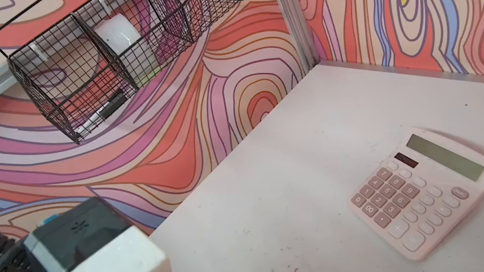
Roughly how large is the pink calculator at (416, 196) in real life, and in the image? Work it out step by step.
True size ≈ 14.9 cm
Edge pixels: (382, 236), (461, 144)
Size in the image = √((461 - 382)² + (236 - 144)²) = 121 px
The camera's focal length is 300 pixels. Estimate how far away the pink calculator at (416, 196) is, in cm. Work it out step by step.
Distance = focal length × true size / size in the image = 300 × 14.9 / 121 = 36.9 cm
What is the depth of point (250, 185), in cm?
58.1
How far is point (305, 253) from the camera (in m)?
0.42
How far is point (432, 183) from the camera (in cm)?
38.1
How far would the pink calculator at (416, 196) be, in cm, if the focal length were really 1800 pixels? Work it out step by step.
Distance = focal length × true size / size in the image = 1800 × 14.9 / 121 = 221.7 cm
